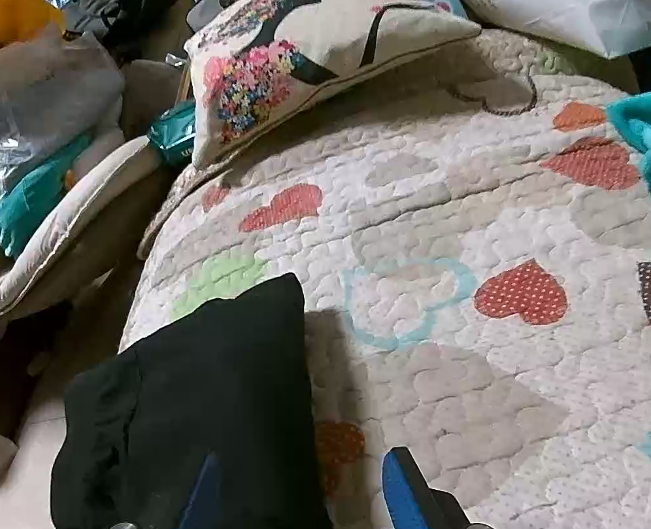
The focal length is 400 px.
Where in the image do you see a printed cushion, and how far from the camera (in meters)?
[304,50], 0.426 meters

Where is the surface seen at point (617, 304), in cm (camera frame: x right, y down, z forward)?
(19.2, 1.5, 21.3)

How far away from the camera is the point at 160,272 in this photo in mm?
433

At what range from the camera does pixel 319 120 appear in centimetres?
50.1

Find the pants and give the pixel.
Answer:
[206,397]

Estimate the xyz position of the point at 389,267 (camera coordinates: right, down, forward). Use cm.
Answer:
(4.9, 0.2, 31.0)

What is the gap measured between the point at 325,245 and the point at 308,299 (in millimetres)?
62

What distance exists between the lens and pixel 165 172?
59.1cm

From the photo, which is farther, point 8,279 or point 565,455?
point 8,279

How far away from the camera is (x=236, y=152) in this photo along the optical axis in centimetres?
49.5

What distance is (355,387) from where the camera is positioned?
23.8 centimetres

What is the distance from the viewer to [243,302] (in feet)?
0.814

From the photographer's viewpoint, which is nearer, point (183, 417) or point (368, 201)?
point (183, 417)

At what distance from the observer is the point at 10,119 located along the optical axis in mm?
570

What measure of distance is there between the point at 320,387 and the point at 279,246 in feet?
0.543

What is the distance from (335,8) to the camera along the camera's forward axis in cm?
42.2

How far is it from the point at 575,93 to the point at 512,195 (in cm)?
24.4

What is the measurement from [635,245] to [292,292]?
0.257 m

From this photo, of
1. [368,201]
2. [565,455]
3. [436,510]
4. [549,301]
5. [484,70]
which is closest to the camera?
[436,510]
